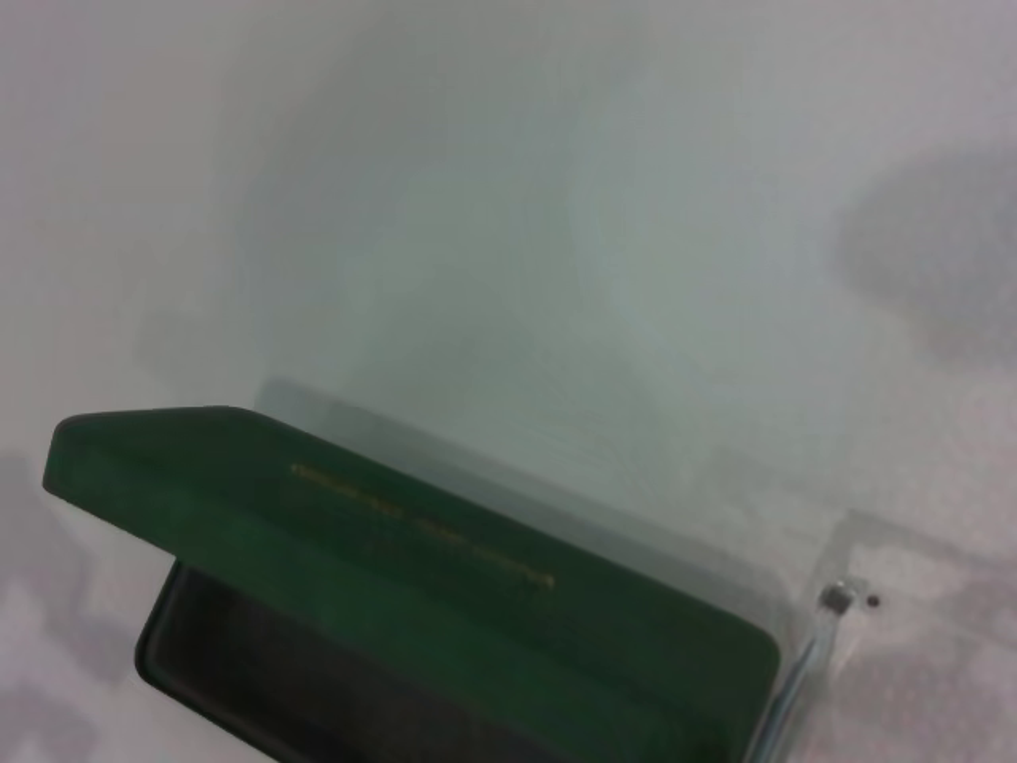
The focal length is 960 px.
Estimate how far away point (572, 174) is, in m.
0.28
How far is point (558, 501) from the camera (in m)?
0.26
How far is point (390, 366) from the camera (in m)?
0.29
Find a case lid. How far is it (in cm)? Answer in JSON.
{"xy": [583, 655], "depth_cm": 18.1}
